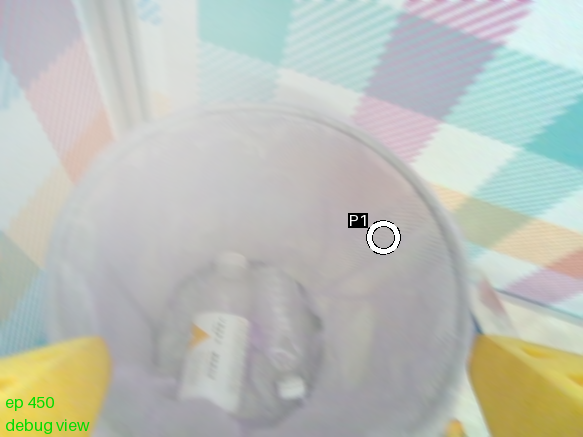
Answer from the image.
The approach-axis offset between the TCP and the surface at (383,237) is 8 in.
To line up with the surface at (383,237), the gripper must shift right.
